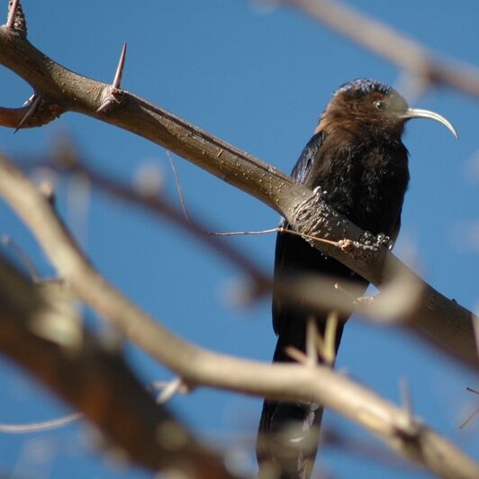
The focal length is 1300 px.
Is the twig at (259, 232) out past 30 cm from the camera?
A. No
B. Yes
B
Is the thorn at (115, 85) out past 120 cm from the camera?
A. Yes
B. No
B
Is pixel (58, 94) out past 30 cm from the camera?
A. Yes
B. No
A
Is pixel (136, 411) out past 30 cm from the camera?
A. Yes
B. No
A
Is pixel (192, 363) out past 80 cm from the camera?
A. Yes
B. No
B
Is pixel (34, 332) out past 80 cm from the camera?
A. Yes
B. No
B
